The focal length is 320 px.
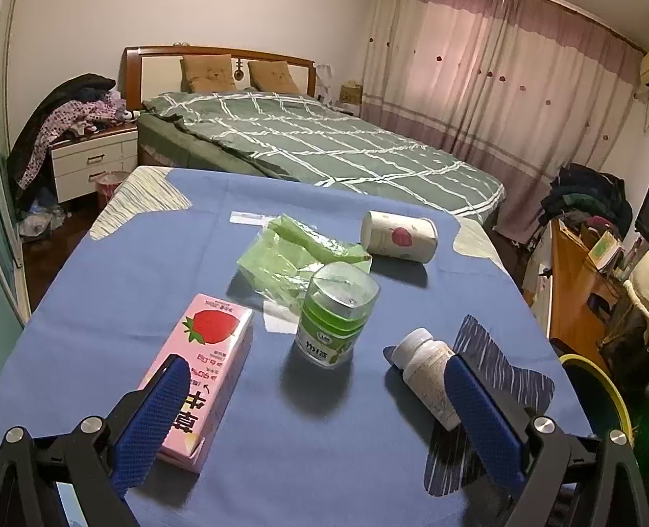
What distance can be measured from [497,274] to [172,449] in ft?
1.622

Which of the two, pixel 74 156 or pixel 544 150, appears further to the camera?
pixel 544 150

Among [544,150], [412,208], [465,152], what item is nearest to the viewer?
[412,208]

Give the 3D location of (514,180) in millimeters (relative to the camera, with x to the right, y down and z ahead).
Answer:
(1820, -801, 2536)

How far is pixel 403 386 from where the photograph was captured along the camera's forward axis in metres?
0.253

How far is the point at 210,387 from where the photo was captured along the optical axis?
0.172 metres

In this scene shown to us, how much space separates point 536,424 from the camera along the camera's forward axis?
0.204ft

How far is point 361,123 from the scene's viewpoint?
254.3cm

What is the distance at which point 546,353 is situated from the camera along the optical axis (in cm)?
33.0

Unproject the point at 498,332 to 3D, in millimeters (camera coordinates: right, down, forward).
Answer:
(216, 84, 340)

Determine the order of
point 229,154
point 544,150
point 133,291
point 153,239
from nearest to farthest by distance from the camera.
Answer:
point 133,291
point 153,239
point 229,154
point 544,150

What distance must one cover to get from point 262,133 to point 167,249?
1398mm

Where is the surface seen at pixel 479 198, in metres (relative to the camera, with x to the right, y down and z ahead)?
(0.808, -0.338, 1.469)

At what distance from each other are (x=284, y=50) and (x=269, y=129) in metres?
1.527

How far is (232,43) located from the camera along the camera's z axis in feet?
6.837

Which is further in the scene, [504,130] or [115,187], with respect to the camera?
[504,130]

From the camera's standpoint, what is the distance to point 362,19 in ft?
9.443

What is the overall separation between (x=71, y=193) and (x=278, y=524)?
2064 millimetres

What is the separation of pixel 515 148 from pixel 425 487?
10.392 ft

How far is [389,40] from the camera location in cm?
283.3

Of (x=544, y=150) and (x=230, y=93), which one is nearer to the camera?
(x=230, y=93)

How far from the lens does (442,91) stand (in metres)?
2.737

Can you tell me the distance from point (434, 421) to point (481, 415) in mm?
177
